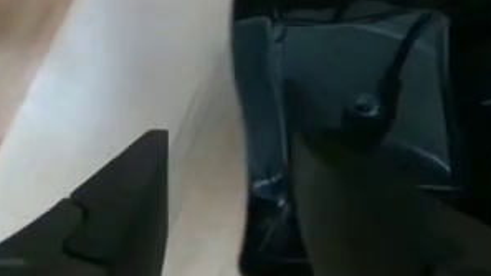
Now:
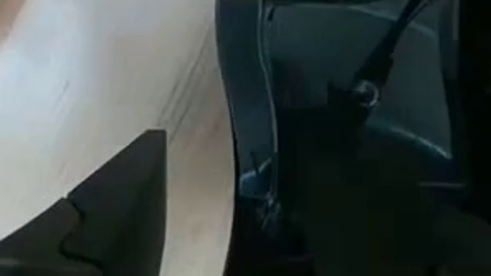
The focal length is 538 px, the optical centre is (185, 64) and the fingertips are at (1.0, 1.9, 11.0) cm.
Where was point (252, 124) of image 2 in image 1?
[262, 135]
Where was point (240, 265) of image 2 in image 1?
[252, 259]
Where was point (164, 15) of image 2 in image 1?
[186, 35]
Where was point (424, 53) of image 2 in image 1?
[422, 68]
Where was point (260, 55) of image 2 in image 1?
[269, 72]
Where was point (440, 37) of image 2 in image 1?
[437, 53]
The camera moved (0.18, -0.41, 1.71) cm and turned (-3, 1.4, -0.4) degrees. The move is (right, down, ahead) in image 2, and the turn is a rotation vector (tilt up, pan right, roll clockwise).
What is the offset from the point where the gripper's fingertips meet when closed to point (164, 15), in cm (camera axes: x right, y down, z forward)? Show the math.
Match in image 1: (186, 35)
Lens distortion: small
Without the rotation = (186, 35) rotated by (3, -1.4, 0.4) degrees = (173, 7)
Disparity in x = 173 − 164 = 9 px, too small to triangulate
Depth ≈ 13.9 cm
Right of the camera = (x − centre x) × depth / focal length = (164 − 185) × 13.9 / 538 = -0.5 cm
Down from the camera = (y − centre y) × depth / focal length = (15 − 64) × 13.9 / 538 = -1.3 cm
From the fingertips = (right, down, depth) − fingertips = (-0.5, -1.3, 13.9) − (1.0, 1.9, 11.0) = (-1.5, -3.2, 2.9) cm
Is that point where the fingertips would close? no
